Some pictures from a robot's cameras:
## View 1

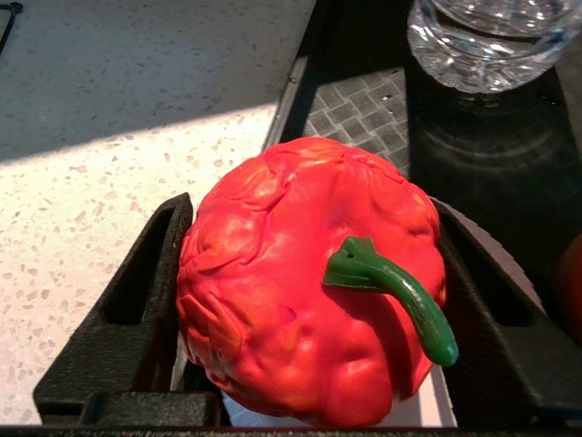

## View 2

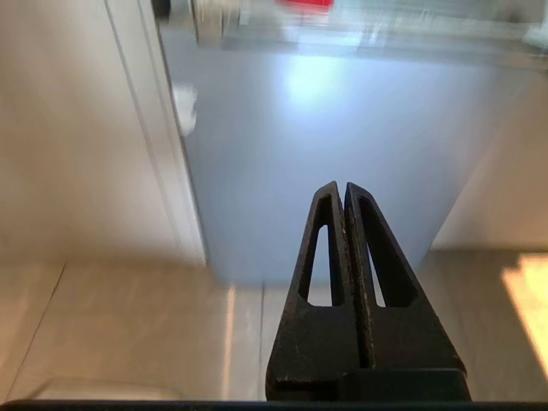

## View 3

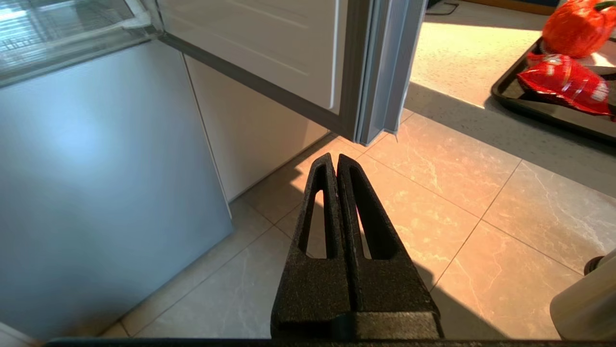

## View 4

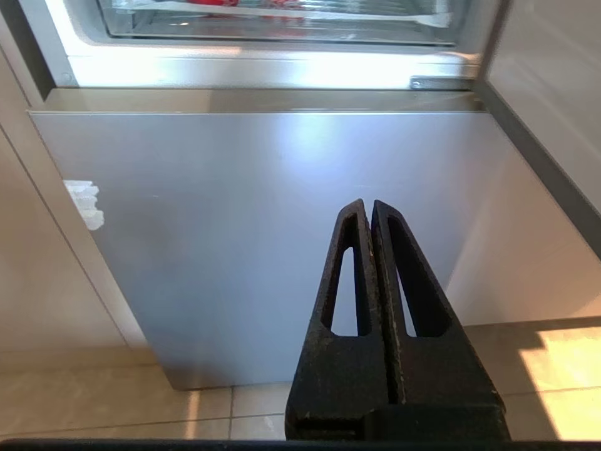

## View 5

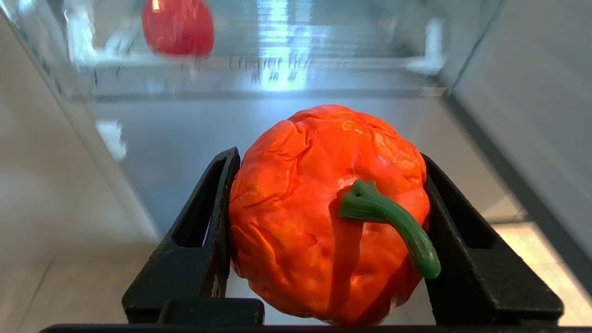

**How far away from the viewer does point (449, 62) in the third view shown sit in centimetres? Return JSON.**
{"value_cm": 44.1}

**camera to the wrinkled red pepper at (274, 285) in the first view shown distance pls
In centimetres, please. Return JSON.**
{"value_cm": 7.7}

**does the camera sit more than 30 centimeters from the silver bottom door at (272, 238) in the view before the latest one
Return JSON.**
{"value": true}

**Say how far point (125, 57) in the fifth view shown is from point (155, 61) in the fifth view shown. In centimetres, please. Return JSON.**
{"value_cm": 3.2}

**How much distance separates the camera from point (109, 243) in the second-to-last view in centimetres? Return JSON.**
{"value_cm": 65.9}

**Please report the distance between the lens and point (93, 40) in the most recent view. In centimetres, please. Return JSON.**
{"value_cm": 33.8}

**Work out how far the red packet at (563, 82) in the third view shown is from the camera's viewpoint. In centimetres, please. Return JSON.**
{"value_cm": 33.3}

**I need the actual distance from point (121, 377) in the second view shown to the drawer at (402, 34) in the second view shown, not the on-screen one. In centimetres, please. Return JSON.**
{"value_cm": 102.1}

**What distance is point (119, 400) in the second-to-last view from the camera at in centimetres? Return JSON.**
{"value_cm": 104.5}

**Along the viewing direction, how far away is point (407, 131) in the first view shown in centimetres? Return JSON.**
{"value_cm": 18.3}

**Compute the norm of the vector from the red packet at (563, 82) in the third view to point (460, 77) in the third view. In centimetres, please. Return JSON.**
{"value_cm": 11.1}

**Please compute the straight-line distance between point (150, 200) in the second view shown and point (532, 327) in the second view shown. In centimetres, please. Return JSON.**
{"value_cm": 117.4}

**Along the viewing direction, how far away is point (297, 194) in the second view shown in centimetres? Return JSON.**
{"value_cm": 84.0}

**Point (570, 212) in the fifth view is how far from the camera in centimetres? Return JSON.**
{"value_cm": 24.6}

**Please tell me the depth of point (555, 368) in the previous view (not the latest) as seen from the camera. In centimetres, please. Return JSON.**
{"value_cm": 107.4}

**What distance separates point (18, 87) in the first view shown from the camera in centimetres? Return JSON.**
{"value_cm": 21.5}

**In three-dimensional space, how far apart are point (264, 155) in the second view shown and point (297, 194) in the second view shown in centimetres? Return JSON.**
{"value_cm": 13.7}

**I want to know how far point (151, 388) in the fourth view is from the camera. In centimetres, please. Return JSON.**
{"value_cm": 106.4}

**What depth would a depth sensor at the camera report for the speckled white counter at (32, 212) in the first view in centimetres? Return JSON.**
{"value_cm": 18.2}

